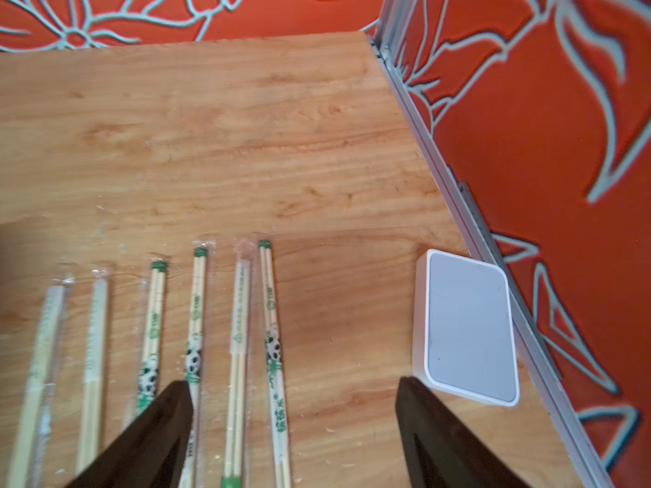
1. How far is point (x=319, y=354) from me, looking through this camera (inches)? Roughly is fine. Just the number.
9
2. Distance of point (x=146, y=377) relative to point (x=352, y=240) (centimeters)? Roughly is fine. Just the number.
20
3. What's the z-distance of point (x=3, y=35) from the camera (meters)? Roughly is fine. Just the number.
0.31
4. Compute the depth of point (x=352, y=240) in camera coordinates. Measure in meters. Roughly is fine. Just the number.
0.27
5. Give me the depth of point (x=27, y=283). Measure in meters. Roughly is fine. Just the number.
0.21
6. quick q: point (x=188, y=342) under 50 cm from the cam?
yes
